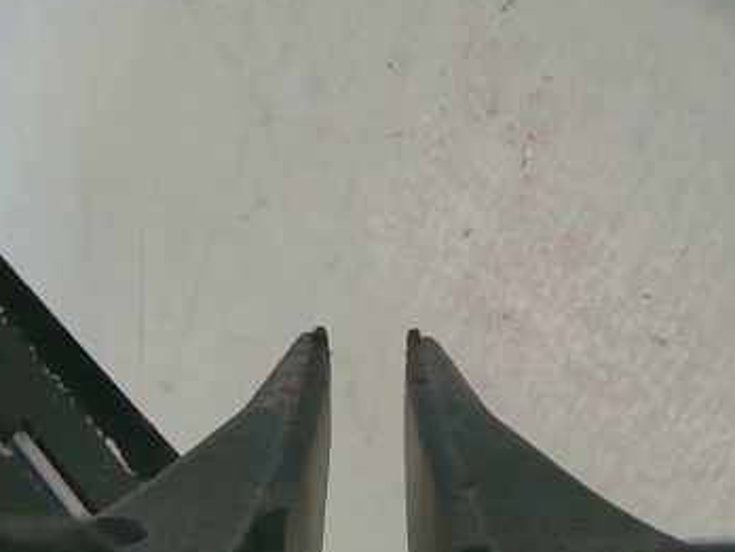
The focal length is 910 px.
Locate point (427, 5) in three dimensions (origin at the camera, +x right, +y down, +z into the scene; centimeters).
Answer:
(1.7, -7.5, 24.9)

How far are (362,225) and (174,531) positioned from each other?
0.695 feet

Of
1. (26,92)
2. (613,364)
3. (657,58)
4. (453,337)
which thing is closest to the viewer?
(657,58)

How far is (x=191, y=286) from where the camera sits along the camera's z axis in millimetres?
343

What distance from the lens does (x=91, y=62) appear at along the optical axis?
1.164 ft

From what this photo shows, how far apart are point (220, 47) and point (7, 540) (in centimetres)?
28.8

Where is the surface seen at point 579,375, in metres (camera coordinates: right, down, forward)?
(0.056, 0.026, 0.243)

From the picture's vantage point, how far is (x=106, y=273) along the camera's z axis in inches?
14.85

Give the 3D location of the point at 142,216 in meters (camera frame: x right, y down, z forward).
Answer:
(-0.087, -0.023, 0.353)

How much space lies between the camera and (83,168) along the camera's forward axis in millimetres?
372

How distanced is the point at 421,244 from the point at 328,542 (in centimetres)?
11.9

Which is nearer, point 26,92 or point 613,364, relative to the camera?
point 613,364

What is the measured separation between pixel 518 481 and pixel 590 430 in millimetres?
165

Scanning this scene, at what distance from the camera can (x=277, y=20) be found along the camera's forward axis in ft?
0.941

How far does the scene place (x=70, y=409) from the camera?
41.5 centimetres

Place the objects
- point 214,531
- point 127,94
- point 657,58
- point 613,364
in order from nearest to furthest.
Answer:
1. point 214,531
2. point 657,58
3. point 613,364
4. point 127,94

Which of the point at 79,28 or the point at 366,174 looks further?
the point at 79,28

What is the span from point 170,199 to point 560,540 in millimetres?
288

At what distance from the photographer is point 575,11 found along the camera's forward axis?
0.727ft

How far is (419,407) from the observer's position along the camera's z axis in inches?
4.34

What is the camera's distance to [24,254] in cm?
41.8

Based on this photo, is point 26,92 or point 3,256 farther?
point 3,256
